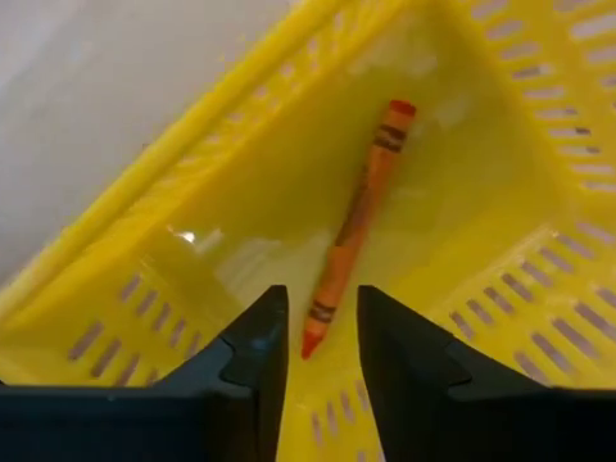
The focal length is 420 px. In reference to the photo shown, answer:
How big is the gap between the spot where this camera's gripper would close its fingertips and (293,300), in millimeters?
40

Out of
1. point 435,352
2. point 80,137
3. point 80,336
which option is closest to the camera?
point 435,352

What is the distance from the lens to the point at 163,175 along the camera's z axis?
7.9cm

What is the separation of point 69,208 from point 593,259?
16.4cm

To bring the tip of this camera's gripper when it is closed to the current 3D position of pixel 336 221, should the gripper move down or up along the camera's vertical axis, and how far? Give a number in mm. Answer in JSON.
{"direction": "up", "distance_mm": 23}

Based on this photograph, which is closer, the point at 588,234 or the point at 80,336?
the point at 80,336

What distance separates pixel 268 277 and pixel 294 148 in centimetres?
4.6

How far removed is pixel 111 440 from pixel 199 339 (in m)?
0.113

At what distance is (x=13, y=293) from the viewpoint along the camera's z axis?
0.085 meters

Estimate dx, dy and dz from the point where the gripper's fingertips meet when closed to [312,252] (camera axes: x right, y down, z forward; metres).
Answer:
(-0.004, -0.013, 0.034)

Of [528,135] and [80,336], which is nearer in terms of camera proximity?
[80,336]

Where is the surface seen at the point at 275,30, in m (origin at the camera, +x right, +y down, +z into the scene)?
(-0.006, -0.034, 0.070)

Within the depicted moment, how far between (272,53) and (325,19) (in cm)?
1.0

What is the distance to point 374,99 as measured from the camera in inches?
5.06

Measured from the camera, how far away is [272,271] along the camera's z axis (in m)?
0.145

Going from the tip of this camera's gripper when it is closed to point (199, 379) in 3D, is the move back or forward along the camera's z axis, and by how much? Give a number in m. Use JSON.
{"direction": "back", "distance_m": 0.051}

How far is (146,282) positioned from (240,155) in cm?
5.3

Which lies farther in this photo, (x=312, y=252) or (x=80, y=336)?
(x=312, y=252)

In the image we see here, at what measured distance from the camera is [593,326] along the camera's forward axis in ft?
0.363

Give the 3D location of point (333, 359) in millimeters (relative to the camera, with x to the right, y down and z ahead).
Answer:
(9, 48, 154)

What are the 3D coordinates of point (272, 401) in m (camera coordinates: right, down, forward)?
(-0.006, 0.028, 0.069)

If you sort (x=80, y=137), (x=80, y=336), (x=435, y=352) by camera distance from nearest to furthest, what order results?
(x=435, y=352), (x=80, y=336), (x=80, y=137)

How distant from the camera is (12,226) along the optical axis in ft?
0.447

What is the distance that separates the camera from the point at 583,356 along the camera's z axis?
4.23 inches

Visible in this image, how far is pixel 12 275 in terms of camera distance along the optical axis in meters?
0.142

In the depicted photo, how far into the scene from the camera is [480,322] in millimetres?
135
